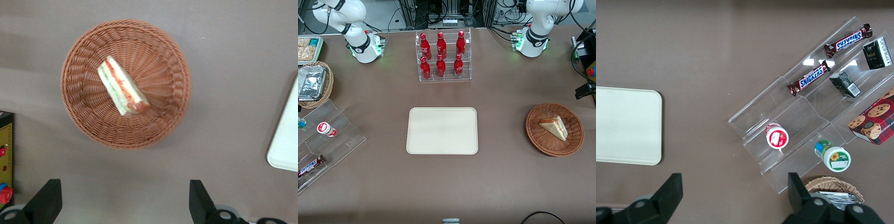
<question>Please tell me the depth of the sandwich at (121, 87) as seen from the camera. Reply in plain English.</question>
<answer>The z-distance from the camera to the sandwich at (121, 87) is 44.7 cm.</answer>
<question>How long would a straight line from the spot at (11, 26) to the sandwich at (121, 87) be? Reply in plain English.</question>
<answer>In the real scene, the spot at (11, 26) and the sandwich at (121, 87) are separated by 31.8 cm, point to point.</answer>
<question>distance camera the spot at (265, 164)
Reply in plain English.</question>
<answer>From the lens, the spot at (265, 164) is about 59.8 cm away.</answer>
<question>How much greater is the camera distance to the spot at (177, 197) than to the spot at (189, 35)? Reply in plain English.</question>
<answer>The extra depth of the spot at (177, 197) over the spot at (189, 35) is 11.2 cm.</answer>
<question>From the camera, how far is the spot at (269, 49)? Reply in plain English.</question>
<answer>Along the camera's viewing axis, the spot at (269, 49) is 52.1 cm out.</answer>
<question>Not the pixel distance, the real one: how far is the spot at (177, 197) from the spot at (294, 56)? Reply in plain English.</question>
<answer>A straight line from the spot at (177, 197) to the spot at (294, 56) would be 47.2 cm long.</answer>
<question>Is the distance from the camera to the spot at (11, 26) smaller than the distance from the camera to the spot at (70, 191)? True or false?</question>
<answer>true</answer>
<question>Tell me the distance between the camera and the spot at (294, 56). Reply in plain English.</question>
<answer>The spot at (294, 56) has a depth from the camera of 52.5 cm.</answer>
